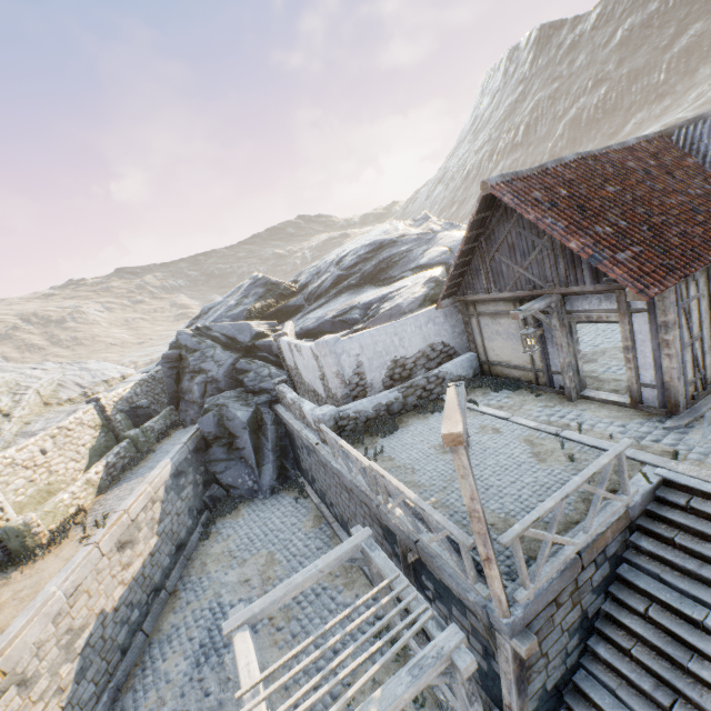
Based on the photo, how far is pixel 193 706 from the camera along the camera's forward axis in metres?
8.44

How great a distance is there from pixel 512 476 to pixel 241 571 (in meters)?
9.81

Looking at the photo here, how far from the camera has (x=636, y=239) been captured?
7.56 metres

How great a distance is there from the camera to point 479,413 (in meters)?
10.4

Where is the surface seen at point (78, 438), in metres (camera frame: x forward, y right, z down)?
(14.66, -11.43, 3.41)

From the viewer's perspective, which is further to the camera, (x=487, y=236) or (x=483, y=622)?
(x=487, y=236)

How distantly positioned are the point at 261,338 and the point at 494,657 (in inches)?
677

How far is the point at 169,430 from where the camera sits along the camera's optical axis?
61.9 ft

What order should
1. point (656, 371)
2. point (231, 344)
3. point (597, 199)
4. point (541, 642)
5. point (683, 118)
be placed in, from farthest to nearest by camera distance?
1. point (683, 118)
2. point (231, 344)
3. point (597, 199)
4. point (656, 371)
5. point (541, 642)

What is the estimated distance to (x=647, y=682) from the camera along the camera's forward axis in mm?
5254

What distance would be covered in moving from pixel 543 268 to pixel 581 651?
7649 mm

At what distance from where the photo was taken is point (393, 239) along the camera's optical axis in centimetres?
2647

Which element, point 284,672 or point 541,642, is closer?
point 541,642

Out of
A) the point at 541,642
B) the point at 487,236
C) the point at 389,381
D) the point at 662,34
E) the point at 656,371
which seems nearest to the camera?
the point at 541,642

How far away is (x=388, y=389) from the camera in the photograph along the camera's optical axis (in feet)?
40.1

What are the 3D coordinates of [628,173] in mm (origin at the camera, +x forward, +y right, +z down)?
(9398, 7210, -4802)

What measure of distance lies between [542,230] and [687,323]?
11.5 ft

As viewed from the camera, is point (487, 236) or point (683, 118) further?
point (683, 118)

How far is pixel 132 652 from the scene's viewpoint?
10.1 m

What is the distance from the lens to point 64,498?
40.6 feet

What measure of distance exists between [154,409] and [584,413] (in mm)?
20017

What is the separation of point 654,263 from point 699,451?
3650 millimetres

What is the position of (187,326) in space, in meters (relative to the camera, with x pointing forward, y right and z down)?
(29.95, -14.18, -2.48)
